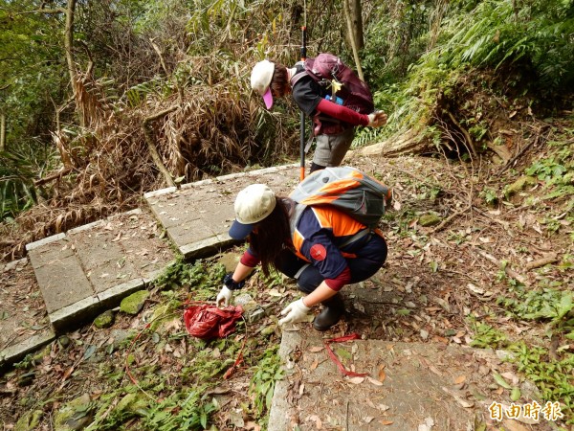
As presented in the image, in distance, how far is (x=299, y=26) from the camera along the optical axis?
723 cm

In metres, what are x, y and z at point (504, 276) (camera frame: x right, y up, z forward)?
(1.88, -0.53, 2.81)

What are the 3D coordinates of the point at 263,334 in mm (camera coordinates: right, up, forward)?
(-198, -1004, 2742)

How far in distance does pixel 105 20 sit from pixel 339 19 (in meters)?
6.31

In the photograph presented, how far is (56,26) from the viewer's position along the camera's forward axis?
27.3 ft

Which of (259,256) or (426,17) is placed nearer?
(259,256)

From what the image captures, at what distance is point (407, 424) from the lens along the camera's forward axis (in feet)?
6.09

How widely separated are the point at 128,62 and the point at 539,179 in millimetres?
9177

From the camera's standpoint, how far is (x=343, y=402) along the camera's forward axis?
2010 millimetres

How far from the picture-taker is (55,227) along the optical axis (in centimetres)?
482

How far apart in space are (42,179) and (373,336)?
223 inches

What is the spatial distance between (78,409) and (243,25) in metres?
7.34

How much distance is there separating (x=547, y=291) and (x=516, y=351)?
66cm

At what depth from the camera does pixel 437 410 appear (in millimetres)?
1904

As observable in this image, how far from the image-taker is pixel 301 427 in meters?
1.91

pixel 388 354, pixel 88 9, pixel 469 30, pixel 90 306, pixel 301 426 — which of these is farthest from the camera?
pixel 88 9

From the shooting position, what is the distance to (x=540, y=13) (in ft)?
12.4

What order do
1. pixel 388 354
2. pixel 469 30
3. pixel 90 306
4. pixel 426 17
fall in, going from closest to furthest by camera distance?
1. pixel 388 354
2. pixel 90 306
3. pixel 469 30
4. pixel 426 17

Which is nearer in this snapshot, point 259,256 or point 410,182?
point 259,256

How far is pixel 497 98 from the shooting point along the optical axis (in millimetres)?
4066

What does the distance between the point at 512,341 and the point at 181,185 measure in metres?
4.52

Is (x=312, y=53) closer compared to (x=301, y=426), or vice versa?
(x=301, y=426)

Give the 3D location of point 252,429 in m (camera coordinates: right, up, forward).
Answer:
(-0.22, -1.37, 2.09)
